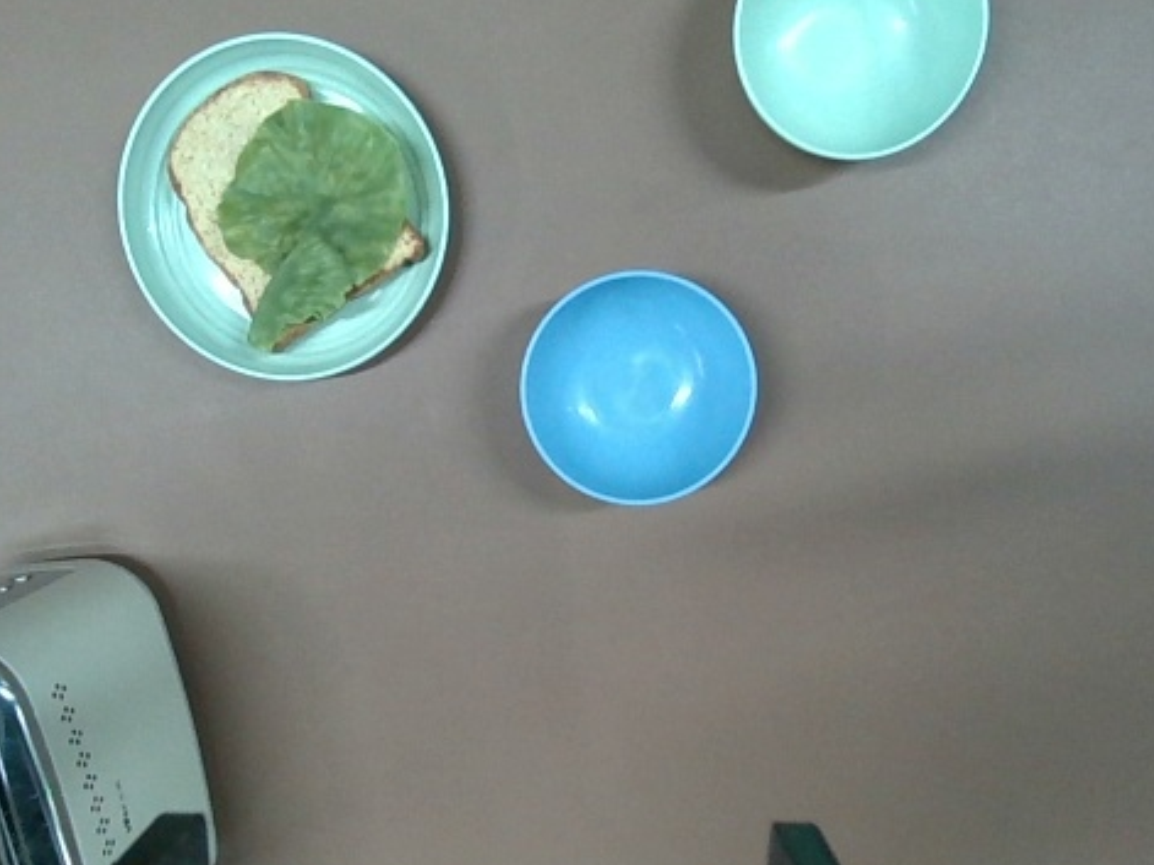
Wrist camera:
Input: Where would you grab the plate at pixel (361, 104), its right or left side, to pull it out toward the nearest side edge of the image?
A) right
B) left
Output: B
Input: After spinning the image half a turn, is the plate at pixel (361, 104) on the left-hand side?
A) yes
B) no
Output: B
